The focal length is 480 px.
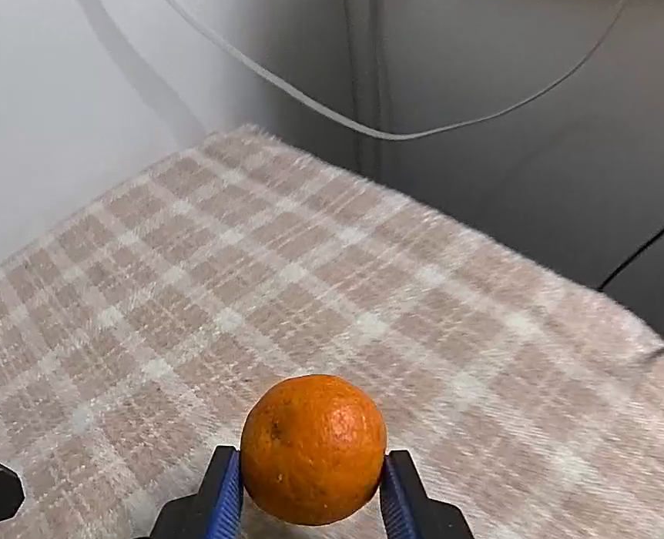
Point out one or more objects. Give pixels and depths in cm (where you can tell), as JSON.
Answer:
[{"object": "tangerine", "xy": [313, 449], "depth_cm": 10.0}, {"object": "worktop", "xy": [165, 286], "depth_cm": 22.4}, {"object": "white cable", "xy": [223, 43]}]

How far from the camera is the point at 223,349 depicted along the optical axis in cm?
19.1

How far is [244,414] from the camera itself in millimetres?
168

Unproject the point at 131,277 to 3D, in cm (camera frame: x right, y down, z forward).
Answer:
(-10.4, 0.2, 23.2)

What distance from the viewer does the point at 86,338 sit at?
202 mm

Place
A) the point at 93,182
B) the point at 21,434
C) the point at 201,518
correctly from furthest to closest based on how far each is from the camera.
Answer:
the point at 93,182
the point at 21,434
the point at 201,518

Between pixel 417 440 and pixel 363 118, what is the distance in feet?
1.181

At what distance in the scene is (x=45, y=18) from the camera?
0.718ft

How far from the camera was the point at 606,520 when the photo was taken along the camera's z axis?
123 mm

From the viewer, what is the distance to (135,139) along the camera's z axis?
1.003 ft

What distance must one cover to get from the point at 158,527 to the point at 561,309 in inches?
7.04

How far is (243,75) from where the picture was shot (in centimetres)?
34.8

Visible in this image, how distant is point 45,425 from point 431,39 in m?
0.367

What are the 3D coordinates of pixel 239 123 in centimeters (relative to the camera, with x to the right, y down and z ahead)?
(-7.3, -11.9, 36.6)

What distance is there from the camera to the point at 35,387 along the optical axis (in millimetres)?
182

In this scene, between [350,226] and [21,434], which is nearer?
[21,434]

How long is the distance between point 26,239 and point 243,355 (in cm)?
19.6

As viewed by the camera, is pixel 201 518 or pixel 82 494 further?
pixel 82 494
